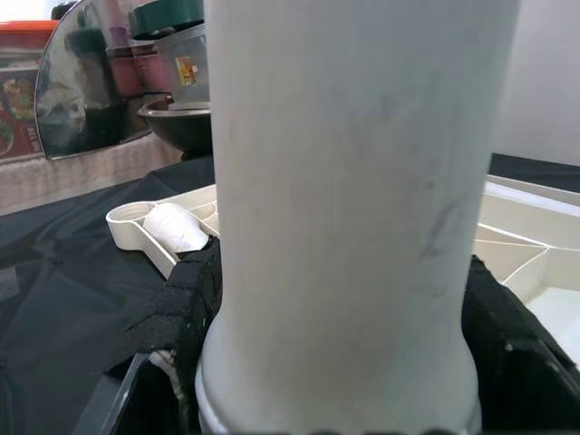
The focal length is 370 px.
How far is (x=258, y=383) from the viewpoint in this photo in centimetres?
5.8

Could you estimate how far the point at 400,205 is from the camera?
0.174 ft

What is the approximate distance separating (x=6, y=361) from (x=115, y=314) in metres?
0.070

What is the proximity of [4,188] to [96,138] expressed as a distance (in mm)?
212

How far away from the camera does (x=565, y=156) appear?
0.534m

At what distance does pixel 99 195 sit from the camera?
1.784ft

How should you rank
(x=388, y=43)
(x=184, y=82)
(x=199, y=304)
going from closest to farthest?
1. (x=388, y=43)
2. (x=199, y=304)
3. (x=184, y=82)

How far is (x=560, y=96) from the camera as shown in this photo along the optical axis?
20.37 inches

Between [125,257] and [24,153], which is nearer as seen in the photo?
[125,257]

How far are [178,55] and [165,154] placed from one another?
283 millimetres

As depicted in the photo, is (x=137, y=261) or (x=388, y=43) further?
(x=137, y=261)

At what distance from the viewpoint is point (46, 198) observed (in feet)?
2.682

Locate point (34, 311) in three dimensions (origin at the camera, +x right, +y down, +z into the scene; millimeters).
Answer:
(-207, 77, 293)

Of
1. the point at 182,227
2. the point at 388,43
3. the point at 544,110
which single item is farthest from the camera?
the point at 544,110

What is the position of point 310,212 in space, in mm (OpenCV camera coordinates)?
(3, 0, 54)

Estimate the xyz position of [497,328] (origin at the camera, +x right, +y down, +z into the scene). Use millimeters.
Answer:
(36, 20, 64)

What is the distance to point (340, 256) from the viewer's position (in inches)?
2.17

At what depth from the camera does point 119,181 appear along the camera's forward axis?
89.9 centimetres

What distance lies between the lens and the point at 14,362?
24.6 cm

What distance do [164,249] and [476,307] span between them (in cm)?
29.5

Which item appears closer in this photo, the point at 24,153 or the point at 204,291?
the point at 204,291

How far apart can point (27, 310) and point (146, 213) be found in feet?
0.467

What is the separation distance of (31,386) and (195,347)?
0.754ft
